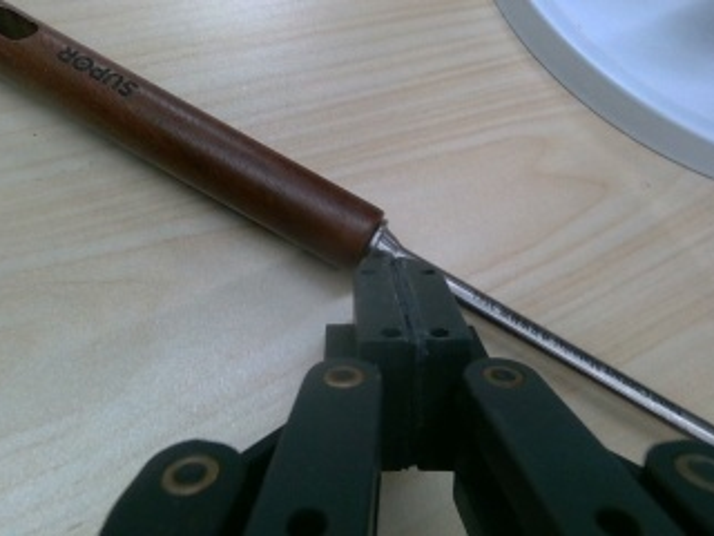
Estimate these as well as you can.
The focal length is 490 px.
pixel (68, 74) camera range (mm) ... 119
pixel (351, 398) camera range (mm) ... 66
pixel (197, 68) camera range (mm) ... 146
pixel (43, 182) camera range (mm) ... 123
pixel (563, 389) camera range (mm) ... 125
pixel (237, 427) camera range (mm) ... 108
